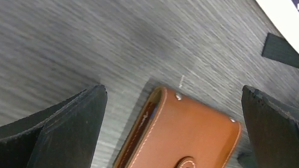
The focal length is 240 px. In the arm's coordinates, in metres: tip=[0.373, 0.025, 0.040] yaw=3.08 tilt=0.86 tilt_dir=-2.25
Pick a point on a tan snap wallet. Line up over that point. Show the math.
Tan snap wallet: pixel (180, 151)
Going straight down, the gripper lands at: (151, 79)
Gap right in the image ≈ 0.018 m
Gap up in the image ≈ -0.058 m
Image right, in the arm's axes = (cos(yaw), sin(yaw)) = (cos(3.08), sin(3.08)) = (-0.998, 0.062)
Image up, in the arm's axes = (-sin(yaw), cos(yaw)) = (-0.062, -0.998)
Move = gap right × image right + gap up × image up = 0.018 × (-0.998, 0.062) + (-0.058) × (-0.062, -0.998) = (-0.014, 0.059) m
Target = tip + move = (0.373, 0.025) + (-0.014, 0.059) = (0.359, 0.084) m
Distance to move = √((-0.014)² + 0.059²) = 0.061 m
Already lined up (within 0.02 m)? 0.061 ≥ 0.02, so no
